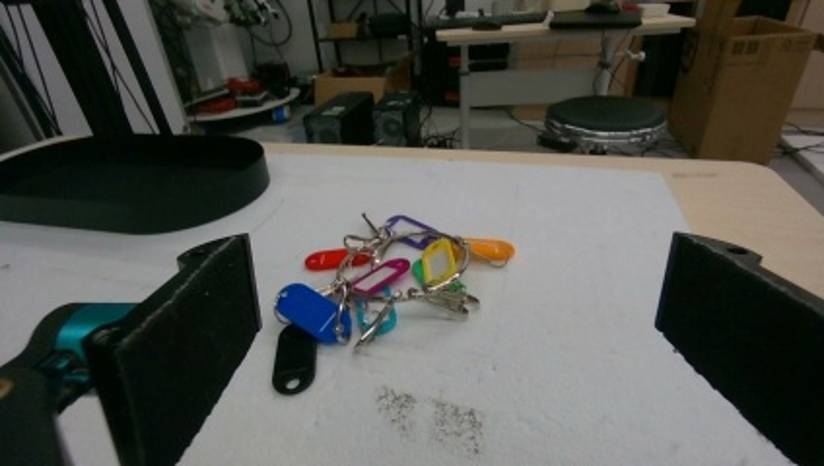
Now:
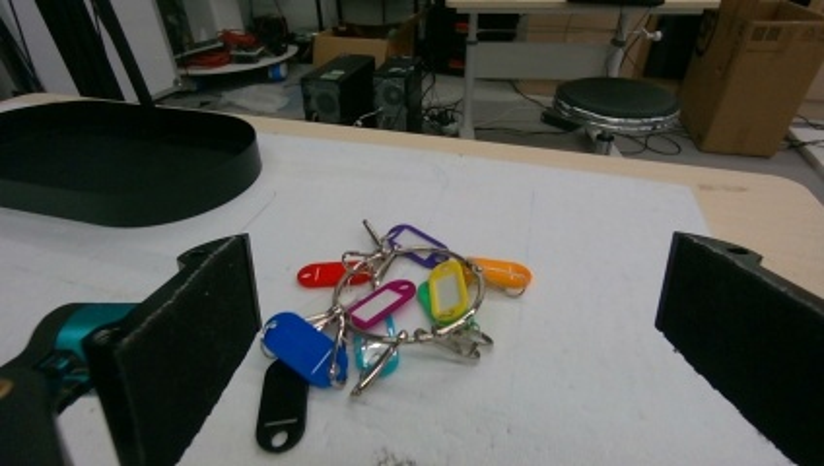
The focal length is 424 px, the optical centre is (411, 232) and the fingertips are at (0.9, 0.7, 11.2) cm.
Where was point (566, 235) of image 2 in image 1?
[547, 217]
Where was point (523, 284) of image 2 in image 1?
[507, 256]
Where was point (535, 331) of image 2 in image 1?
[517, 291]
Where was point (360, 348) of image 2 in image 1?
[362, 312]
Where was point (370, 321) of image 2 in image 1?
[370, 290]
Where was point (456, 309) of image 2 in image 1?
[445, 274]
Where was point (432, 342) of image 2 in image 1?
[424, 299]
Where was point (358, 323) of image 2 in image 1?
[359, 291]
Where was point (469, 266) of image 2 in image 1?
[457, 242]
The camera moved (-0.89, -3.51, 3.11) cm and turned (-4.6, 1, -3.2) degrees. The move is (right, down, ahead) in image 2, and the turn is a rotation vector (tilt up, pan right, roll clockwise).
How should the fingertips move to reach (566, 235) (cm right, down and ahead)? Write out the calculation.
Match in image 1: (547, 217)
Lens distortion: small
Without the rotation = (547, 217) rotated by (4.6, -1, 3.2) degrees = (541, 190)
Shift in y = 190 − 235 = -45 px
Pixels from centre = 190 − 232 = -42 px
Depth = (focal length × move down − pixels from centre × move ahead) ÷ shift = (424 × (-3.51) − (-42) × 3.11) ÷ (-45) = (-1488.24 − (-130.62)) ÷ (-45) = -1357.62 ÷ (-45) = 30.2 cm
Right of the camera = (x − centre x) × depth ÷ focal length = (566 − 411) × 30.2 ÷ 424 = 11.0 cm
Down from the camera = (y − centre y) × depth ÷ focal length = (235 − 232) × 30.2 ÷ 424 = 0.2 cm
From the fingertips = (right, down, depth) − fingertips = (11.0, 0.2, 30.2) − (0.9, 0.7, 11.2) = (10.1, -0.5, 19.0) cm
Between the fingers? no
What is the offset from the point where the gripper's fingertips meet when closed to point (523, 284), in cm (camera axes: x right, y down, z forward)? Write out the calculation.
Match in image 1: (507, 256)
Lens distortion: small
Without the rotation = (507, 256) rotated by (4.6, -1, 3.2) degrees = (499, 227)
Shift in y = 227 − 284 = -57 px
Pixels from centre = 227 − 232 = -5 px
Depth = (focal length × move down − pixels from centre × move ahead) ÷ shift = (424 × (-3.51) − (-5) × 3.11) ÷ (-57) = (-1488.24 − (-15.55)) ÷ (-57) = -1472.69 ÷ (-57) = 25.8 cm
Right of the camera = (x − centre x) × depth ÷ focal length = (523 − 411) × 25.8 ÷ 424 = 6.8 cm
Down from the camera = (y − centre y) × depth ÷ focal length = (284 − 232) × 25.8 ÷ 424 = 3.2 cm
From the fingertips = (right, down, depth) − fingertips = (6.8, 3.2, 25.8) − (0.9, 0.7, 11.2) = (5.9, 2.5, 14.6) cm
Between the fingers? no
